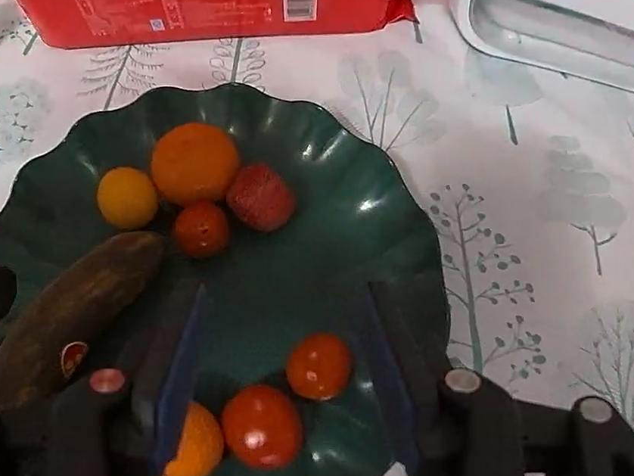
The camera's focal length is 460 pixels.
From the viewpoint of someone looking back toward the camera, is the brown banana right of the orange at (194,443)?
yes

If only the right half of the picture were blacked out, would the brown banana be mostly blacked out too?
no

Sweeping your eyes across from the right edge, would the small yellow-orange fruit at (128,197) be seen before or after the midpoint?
after

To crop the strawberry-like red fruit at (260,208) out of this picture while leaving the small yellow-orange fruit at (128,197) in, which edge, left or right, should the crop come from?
right

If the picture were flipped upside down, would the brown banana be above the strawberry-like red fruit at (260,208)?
yes

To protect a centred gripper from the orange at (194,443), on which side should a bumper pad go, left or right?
left

